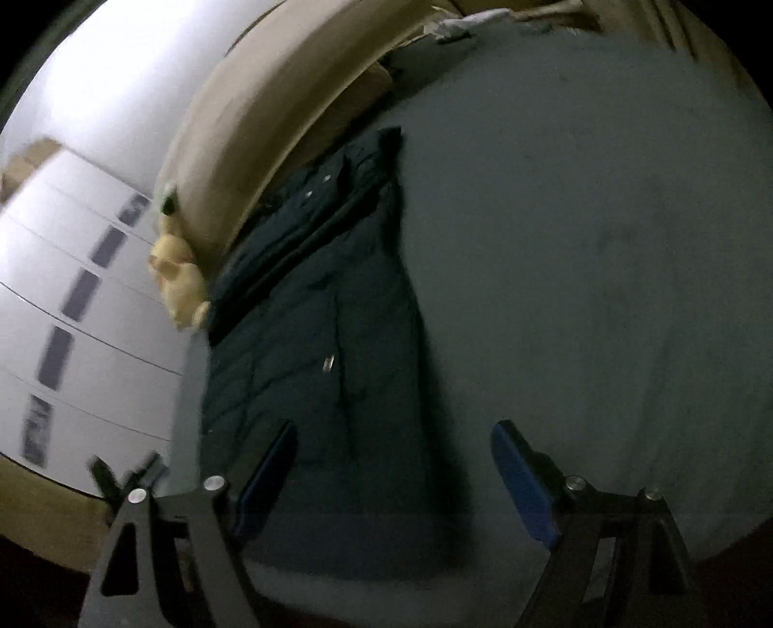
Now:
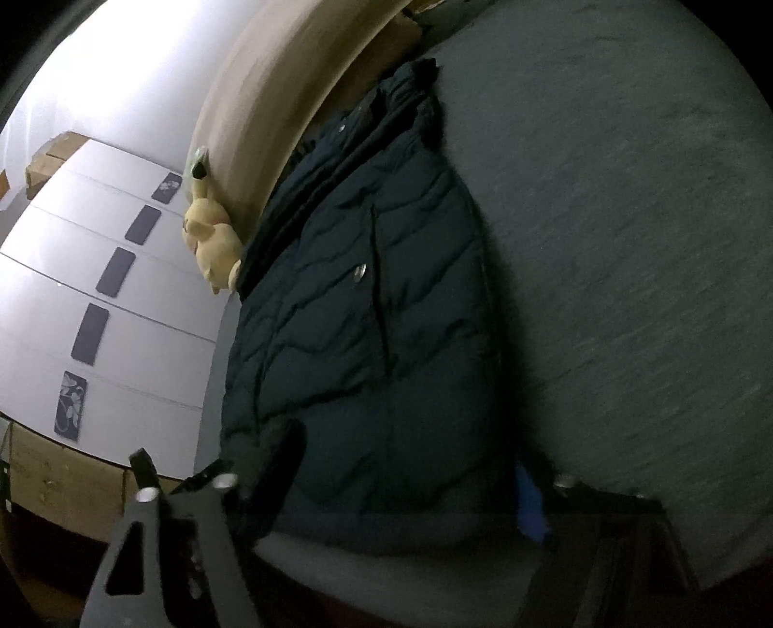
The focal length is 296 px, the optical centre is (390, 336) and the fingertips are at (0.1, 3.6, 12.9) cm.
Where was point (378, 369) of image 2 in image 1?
[345, 453]
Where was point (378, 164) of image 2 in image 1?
[342, 252]
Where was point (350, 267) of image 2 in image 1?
[319, 356]
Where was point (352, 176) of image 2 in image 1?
[318, 255]
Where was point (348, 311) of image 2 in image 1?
[320, 395]
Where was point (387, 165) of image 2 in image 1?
[350, 256]
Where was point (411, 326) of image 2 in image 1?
[369, 416]
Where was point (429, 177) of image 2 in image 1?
[385, 280]
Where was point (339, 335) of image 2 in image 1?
[313, 415]
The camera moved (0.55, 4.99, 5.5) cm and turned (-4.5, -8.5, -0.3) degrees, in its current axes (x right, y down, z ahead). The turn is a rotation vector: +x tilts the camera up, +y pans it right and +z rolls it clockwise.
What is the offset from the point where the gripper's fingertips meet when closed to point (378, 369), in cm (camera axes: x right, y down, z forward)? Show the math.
Same point in image 1: (345, 453)
Lens distortion: too large to triangulate
Estimated depth ≈ 17.5 cm
Right of the camera = (x − centre x) × depth ÷ focal length = (378 − 390) × 17.5 ÷ 296 = -0.7 cm
Down from the camera = (y − centre y) × depth ÷ focal length = (369 − 336) × 17.5 ÷ 296 = 2.0 cm
From the fingertips = (right, down, depth) − fingertips = (-0.7, 2.0, 17.5) − (0.1, 3.6, 12.9) = (-0.8, -1.6, 4.6) cm
Between the fingers? no
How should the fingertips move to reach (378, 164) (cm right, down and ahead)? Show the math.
Same point in image 1: (342, 252)
Lens distortion: too large to triangulate
Estimated depth ≈ 25.8 cm
Right of the camera ≈ -1.2 cm
Down from the camera ≈ -17.1 cm
From the fingertips = (right, down, depth) − fingertips = (-1.2, -17.1, 25.8) − (0.1, 3.6, 12.9) = (-1.3, -20.7, 12.9) cm
Between the fingers? no
